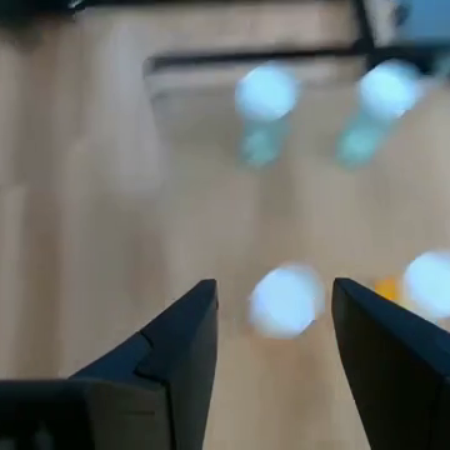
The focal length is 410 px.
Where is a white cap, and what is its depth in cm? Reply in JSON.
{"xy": [266, 91], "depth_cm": 19.5}
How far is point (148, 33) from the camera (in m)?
0.46
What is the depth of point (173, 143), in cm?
25.1
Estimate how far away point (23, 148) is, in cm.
40.7
